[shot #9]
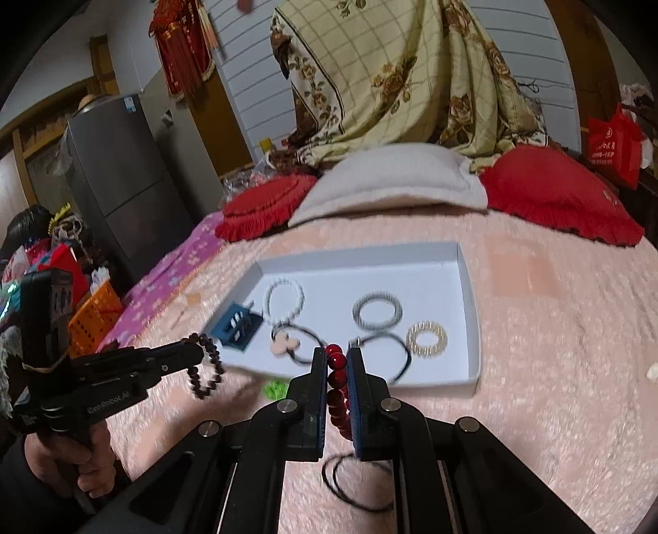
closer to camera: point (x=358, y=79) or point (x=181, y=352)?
Point (x=181, y=352)

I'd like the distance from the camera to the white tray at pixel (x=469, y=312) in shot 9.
Around 9.2 inches

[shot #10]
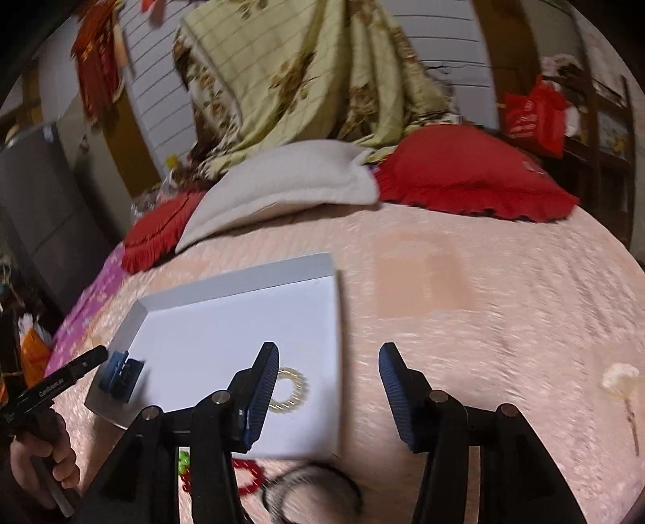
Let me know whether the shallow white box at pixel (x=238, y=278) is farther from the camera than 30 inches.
No

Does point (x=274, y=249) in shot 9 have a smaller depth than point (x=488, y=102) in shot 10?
Yes

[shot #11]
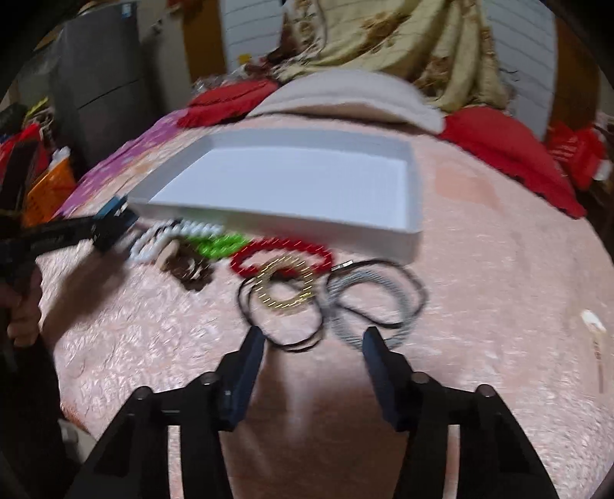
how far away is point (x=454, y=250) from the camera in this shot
Around 7.2 inches

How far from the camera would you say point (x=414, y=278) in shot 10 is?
Around 9.8 inches

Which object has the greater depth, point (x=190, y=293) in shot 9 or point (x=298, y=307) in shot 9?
Point (x=190, y=293) in shot 9

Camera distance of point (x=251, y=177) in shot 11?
Around 10.9 inches

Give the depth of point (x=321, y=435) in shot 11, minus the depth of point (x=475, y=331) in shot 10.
-3.1 inches

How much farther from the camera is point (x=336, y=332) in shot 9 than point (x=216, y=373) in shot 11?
8.3 inches

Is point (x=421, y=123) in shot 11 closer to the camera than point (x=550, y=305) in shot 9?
No

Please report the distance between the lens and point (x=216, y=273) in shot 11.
Around 7.1 inches

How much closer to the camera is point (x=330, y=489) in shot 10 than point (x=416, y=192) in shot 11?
2.7 inches

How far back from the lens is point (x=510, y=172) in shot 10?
Around 10.9 inches

